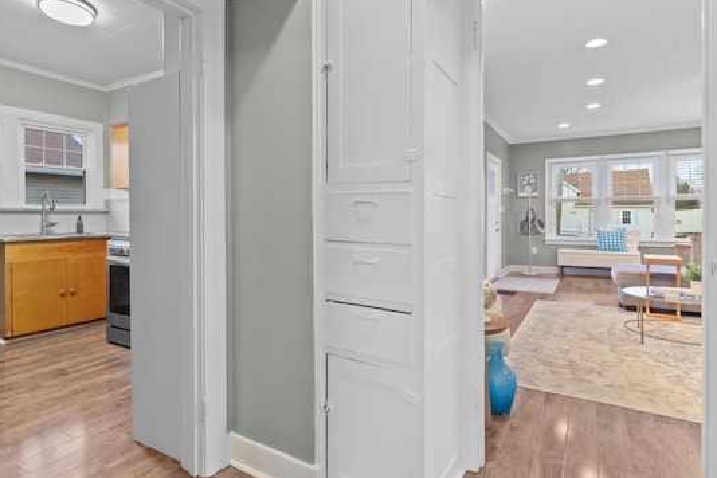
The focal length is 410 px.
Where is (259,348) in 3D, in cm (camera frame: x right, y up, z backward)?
(-44, -49, -181)

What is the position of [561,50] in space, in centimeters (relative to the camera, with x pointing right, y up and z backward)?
(197, 184, -411)

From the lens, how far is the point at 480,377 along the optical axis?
186cm

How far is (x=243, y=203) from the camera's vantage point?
6.04 ft

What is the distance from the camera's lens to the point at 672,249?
7.64m

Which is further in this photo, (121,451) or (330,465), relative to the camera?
(121,451)

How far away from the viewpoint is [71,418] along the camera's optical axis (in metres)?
2.23

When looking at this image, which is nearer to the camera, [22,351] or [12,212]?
[22,351]

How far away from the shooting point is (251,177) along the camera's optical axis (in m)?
1.82

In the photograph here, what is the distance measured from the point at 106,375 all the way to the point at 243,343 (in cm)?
166

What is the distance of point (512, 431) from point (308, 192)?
1687 millimetres

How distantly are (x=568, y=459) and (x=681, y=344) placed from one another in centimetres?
244

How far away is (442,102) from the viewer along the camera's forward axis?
160cm

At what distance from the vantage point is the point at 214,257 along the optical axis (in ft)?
5.87

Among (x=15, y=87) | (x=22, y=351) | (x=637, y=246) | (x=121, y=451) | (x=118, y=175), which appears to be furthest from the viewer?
(x=637, y=246)

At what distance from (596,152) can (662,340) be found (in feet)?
17.4

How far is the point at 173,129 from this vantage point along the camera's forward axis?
1.81 metres

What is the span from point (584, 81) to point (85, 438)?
5.85 meters

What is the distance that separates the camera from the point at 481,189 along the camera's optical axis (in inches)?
73.1

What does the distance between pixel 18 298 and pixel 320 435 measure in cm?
342

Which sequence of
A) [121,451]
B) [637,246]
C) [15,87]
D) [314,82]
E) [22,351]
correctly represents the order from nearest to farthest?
[314,82] → [121,451] → [22,351] → [15,87] → [637,246]

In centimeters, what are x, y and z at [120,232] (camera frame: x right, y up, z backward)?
(-274, 7, -458)
